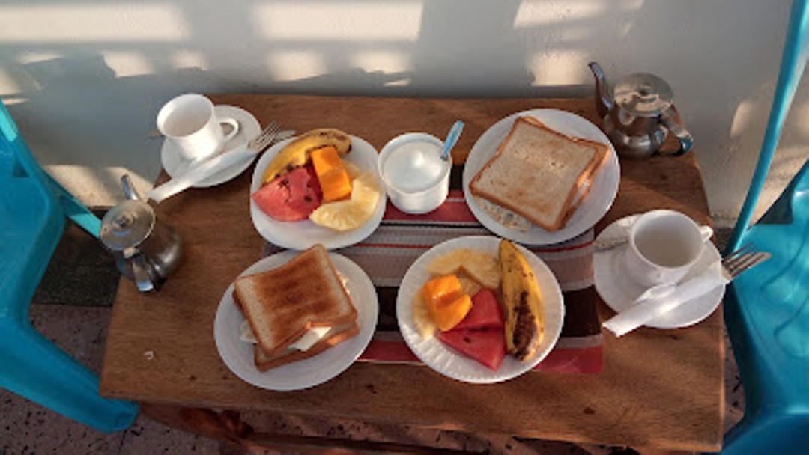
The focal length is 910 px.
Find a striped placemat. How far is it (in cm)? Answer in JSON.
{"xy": [454, 224], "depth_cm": 117.7}
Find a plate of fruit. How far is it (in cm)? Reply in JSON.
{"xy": [481, 309], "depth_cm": 105.4}
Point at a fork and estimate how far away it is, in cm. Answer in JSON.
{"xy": [685, 290], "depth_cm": 105.3}
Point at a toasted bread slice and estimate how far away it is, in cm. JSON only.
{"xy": [540, 173], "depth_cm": 117.6}
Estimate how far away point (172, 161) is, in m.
1.27
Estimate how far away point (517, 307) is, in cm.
103.7
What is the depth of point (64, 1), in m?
1.29
